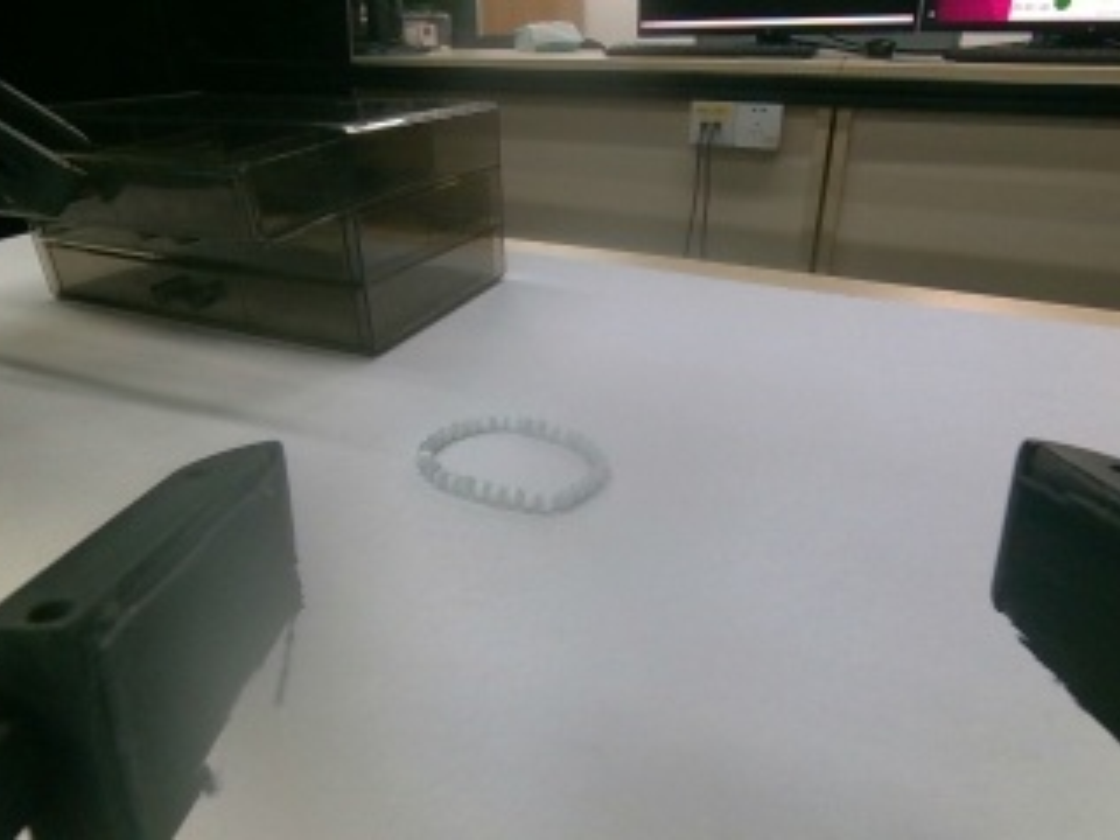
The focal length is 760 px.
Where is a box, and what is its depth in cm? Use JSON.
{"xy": [281, 218], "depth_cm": 34.5}
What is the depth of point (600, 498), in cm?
25.6
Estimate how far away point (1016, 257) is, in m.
1.329
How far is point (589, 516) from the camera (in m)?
0.247
